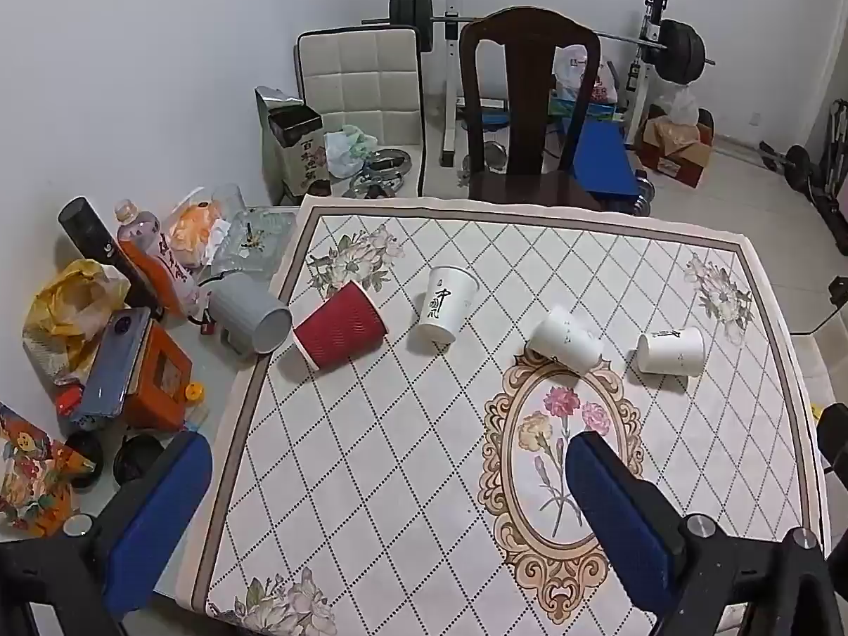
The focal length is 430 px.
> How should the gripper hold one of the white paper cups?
Gently, so it doesn't get crushed
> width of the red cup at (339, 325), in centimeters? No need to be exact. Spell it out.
eleven centimetres
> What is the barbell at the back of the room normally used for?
Lifting weights for exercise
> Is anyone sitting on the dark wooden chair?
No, the dark wooden chair is empty.
